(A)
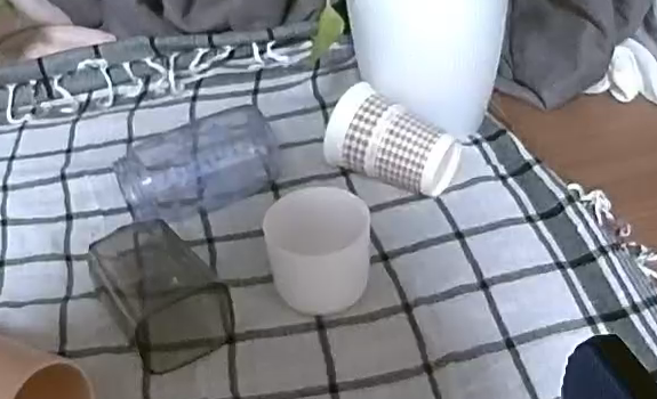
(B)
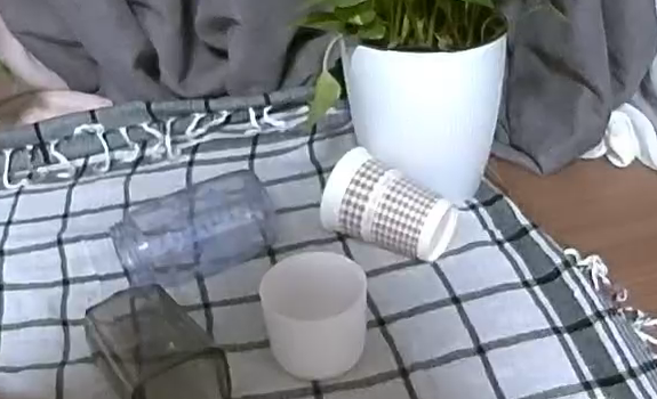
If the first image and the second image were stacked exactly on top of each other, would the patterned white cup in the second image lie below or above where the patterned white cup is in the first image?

below

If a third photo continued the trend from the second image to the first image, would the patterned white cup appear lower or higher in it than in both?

higher

